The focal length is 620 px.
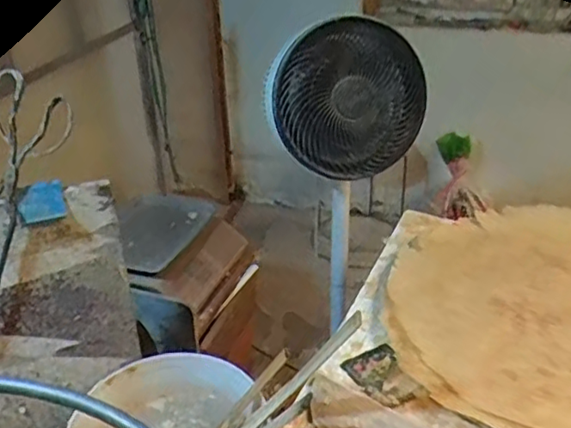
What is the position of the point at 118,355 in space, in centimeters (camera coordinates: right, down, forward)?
(-28.0, 23.7, 103.3)

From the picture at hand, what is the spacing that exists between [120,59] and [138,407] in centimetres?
112.7

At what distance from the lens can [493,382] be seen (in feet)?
3.044

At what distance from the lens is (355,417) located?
2.844 feet

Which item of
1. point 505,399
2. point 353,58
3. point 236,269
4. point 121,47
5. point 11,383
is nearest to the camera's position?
point 11,383

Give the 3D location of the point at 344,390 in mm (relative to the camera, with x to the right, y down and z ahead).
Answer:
(86, 259, 909)

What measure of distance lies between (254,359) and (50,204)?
3.673 feet

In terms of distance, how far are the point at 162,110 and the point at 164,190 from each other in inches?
10.08

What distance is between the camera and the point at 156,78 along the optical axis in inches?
74.61

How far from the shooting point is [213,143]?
9.109ft

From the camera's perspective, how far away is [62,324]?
99.0 cm

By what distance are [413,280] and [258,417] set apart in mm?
400

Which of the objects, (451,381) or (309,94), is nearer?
(451,381)

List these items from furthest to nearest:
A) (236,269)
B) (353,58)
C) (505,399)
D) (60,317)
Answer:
(236,269) → (353,58) → (60,317) → (505,399)

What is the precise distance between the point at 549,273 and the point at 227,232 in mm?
791

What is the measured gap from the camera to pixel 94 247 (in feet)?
3.170

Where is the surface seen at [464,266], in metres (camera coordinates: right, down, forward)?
(0.336, 0.099, 1.168)

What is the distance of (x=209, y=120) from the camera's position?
8.944ft

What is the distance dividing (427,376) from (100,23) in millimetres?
1318

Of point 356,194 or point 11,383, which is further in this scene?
point 356,194

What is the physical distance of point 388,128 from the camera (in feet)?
3.824

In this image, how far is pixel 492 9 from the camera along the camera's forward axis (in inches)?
99.68

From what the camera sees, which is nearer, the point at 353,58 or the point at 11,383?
the point at 11,383
